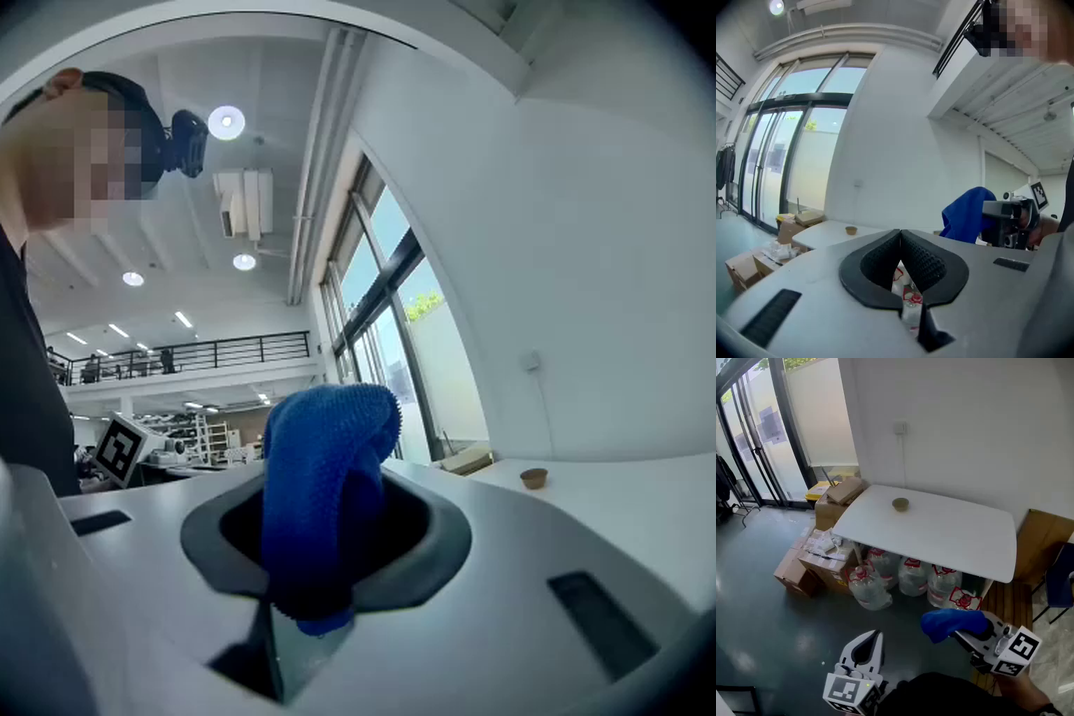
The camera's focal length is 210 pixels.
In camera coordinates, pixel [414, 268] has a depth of 6.8 ft.
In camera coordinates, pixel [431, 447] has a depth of 6.7 ft.
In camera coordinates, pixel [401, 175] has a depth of 4.8 ft.
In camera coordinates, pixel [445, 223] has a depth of 4.0 ft.
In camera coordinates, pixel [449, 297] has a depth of 4.4 ft.
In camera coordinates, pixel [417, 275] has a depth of 6.8 ft.
